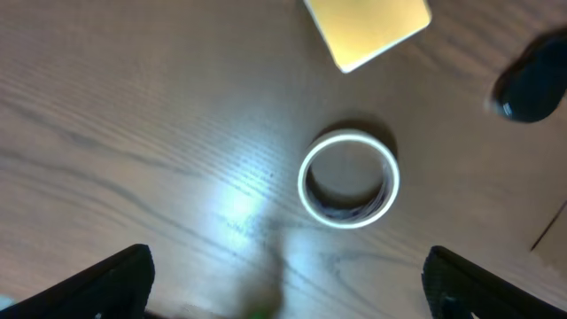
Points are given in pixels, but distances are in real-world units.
The distance from the spot at pixel (136,252) to the spot at pixel (454,88) is 269mm.
The spot at pixel (382,248) has a depth from the camera of 302mm.
Looking through the camera, the spot at pixel (1,171) is about 313mm away.
The distance between the lens and the spot at pixel (454,88) is 251mm.
In the comparison between the spot at pixel (136,252) and the spot at pixel (330,16), the closer to the camera is the spot at pixel (136,252).
